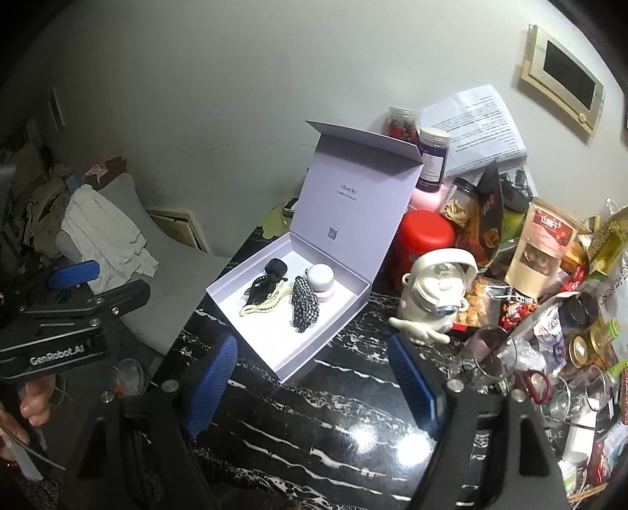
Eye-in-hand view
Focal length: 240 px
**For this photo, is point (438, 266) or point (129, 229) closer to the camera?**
point (438, 266)

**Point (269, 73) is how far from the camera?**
17.1 in

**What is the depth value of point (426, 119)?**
14.9 in

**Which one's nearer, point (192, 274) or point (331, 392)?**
point (331, 392)

